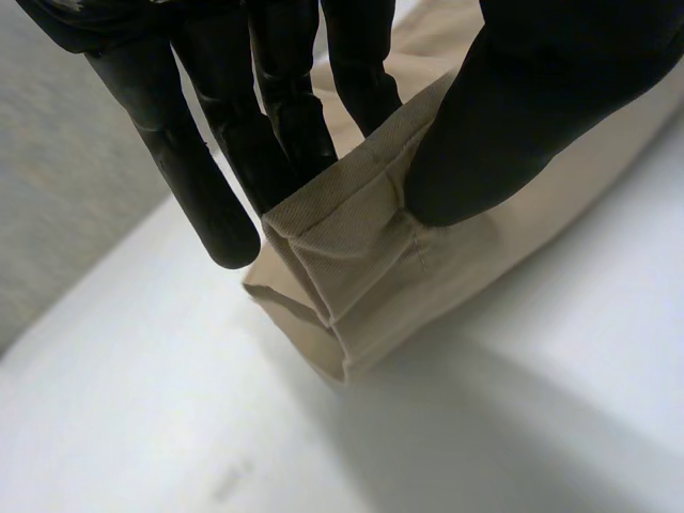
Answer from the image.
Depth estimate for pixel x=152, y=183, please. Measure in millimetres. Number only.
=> 682
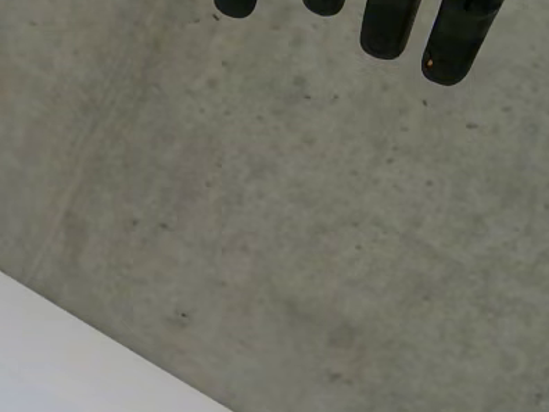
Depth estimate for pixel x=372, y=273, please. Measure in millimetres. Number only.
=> 667
